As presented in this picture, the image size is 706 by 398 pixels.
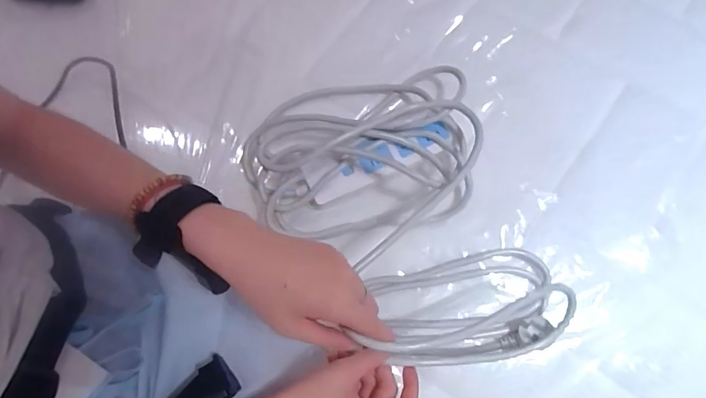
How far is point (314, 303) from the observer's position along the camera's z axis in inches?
12.22

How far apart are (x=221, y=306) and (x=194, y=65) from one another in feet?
1.000

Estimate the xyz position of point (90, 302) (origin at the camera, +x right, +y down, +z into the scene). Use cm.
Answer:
(-20.9, 8.2, 36.5)

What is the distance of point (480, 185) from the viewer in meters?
0.506

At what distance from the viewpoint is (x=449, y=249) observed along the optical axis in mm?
487

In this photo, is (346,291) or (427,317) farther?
(427,317)

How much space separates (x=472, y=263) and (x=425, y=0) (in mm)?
326

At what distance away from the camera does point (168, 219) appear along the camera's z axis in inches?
12.70

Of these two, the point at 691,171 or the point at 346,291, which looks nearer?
the point at 346,291

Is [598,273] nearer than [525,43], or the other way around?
[598,273]

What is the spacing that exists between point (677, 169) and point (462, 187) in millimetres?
252

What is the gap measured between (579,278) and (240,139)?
0.403 m

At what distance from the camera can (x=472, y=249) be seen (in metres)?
0.484

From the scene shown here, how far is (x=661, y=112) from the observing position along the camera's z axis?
53.9 cm

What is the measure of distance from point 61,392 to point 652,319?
53.3cm

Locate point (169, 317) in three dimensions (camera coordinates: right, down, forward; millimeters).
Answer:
(-165, 106, 412)

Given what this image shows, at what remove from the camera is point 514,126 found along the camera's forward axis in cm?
52.5

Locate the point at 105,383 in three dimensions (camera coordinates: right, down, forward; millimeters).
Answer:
(-189, 141, 351)

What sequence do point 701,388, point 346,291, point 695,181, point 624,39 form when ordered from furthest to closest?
point 624,39 → point 695,181 → point 701,388 → point 346,291

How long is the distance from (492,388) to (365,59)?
15.44 inches

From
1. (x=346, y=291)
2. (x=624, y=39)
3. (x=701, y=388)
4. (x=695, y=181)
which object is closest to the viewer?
(x=346, y=291)

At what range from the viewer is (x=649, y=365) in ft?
1.513

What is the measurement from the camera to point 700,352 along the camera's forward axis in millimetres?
469
